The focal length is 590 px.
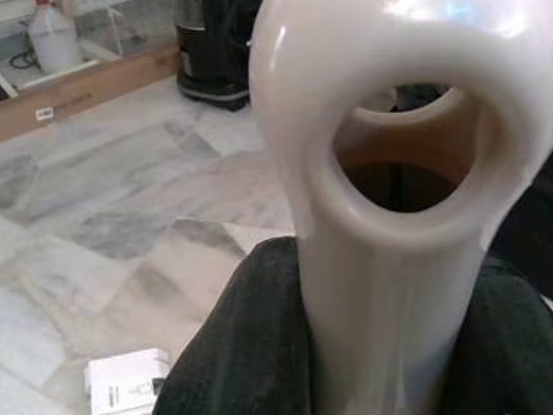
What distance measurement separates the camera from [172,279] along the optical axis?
4.002 ft

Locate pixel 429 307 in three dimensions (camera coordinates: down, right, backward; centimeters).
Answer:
(1.1, 1.8, -6.6)

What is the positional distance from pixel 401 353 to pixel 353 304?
0.01 m

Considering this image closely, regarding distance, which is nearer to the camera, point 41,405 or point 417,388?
point 417,388

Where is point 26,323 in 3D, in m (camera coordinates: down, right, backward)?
(0.222, -0.474, -1.158)

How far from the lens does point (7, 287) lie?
124.6cm

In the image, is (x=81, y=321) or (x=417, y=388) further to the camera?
(x=81, y=321)

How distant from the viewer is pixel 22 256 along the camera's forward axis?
1.32 metres

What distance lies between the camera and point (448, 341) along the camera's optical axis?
0.07 m

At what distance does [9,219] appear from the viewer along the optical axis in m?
1.43

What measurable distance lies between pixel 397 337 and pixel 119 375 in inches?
39.48

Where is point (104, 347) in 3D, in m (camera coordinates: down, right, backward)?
(0.256, -0.310, -1.090)

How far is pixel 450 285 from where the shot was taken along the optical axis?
0.07 m

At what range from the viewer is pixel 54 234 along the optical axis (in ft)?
4.50

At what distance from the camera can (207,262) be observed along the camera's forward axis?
1252 mm

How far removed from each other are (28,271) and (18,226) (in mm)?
175

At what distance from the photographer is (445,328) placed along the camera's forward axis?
7.0 cm

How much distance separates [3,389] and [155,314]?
280mm

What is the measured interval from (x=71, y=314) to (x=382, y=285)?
118.9 cm
